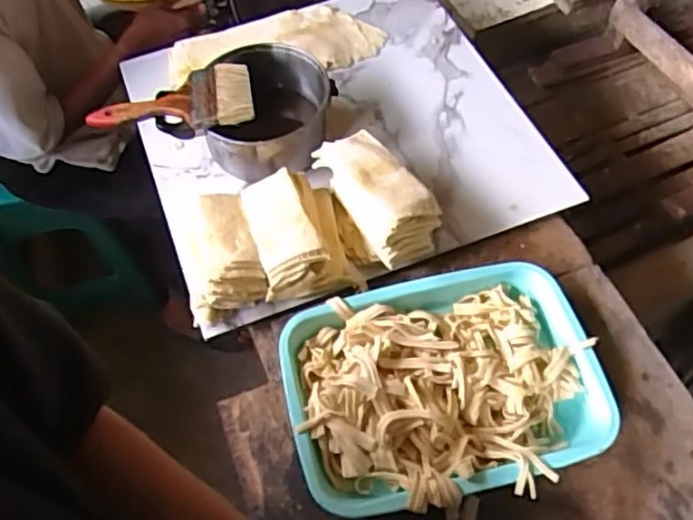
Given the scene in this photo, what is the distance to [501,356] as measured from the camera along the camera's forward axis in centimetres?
68.3

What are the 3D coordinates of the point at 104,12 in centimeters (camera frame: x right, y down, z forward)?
(-50.1, -51.3, 133.0)

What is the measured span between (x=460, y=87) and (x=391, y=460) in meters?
0.52

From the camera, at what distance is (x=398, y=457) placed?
0.63 metres

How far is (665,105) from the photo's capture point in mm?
1388

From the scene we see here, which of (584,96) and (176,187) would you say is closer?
(176,187)

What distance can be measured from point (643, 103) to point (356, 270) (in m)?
0.95

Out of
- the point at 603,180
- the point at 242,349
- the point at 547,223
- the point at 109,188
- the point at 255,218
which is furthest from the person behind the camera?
the point at 242,349

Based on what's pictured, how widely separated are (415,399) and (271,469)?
0.541 ft

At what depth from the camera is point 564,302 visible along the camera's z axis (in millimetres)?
718

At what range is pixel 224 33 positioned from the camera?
3.178 feet

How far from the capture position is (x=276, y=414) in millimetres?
685

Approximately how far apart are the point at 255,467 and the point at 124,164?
27.62 inches

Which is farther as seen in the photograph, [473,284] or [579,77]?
[579,77]

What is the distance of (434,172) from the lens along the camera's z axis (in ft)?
2.71

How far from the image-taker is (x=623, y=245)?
1230 millimetres

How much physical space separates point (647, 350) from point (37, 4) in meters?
0.96

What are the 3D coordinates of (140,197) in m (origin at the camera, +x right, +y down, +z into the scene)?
(-0.373, -0.114, 1.167)

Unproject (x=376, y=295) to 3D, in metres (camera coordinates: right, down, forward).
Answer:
(0.032, 0.039, 0.708)

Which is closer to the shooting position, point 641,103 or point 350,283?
point 350,283

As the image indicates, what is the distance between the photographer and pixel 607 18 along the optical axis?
4.553 feet

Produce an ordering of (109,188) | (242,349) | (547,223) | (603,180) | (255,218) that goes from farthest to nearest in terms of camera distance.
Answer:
(242,349)
(603,180)
(109,188)
(547,223)
(255,218)

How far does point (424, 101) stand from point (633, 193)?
1.877 feet
